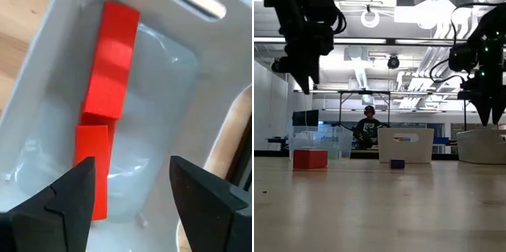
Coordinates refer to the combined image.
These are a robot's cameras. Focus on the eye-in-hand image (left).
the bin @ (236, 42) horizontal offset from tool tip (centimetres)	right 8.0
required vertical end effector shift to the bin @ (236, 42), wrist frame (centimetres)	up 5.6
end effector to the bin @ (236, 42) axial (centimetres)	8.2
